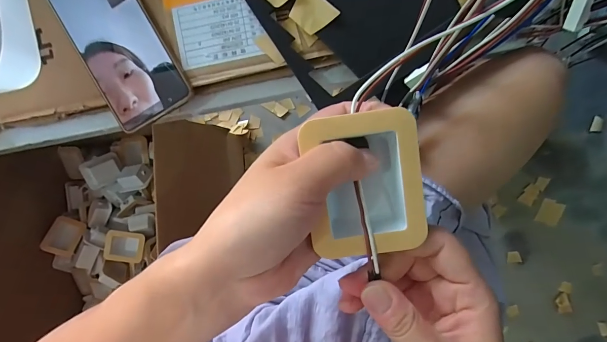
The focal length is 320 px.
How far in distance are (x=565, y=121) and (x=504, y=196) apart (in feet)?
0.83

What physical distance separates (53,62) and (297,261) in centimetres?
32.0

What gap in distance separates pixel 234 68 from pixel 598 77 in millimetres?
949

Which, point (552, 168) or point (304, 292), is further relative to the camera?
point (552, 168)

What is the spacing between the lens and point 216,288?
0.16m

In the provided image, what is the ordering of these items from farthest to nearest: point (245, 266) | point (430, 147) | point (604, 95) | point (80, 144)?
1. point (604, 95)
2. point (80, 144)
3. point (430, 147)
4. point (245, 266)

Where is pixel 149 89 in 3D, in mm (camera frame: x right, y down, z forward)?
(-145, -77, 303)

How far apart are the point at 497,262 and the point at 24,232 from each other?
3.814 ft

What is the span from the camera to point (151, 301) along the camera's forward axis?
0.17 metres

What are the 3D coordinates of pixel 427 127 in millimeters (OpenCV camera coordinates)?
(119, -42, 309)

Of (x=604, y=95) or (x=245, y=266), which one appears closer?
(x=245, y=266)

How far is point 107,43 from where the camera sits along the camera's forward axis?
303 mm

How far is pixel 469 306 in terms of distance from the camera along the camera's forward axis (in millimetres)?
184

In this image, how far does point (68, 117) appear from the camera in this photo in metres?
0.33

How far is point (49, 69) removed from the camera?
318 millimetres

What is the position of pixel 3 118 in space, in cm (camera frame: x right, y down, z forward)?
(-30.1, -5.3, 32.3)

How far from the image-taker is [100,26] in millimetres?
301

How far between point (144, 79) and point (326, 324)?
0.27 metres

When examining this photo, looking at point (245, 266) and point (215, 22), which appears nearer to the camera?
point (245, 266)

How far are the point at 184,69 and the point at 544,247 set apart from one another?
3.332 ft

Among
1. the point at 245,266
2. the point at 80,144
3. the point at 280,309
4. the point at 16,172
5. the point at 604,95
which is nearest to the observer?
the point at 245,266

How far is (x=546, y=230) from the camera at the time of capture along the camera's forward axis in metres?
0.88

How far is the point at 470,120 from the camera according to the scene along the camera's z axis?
0.29m
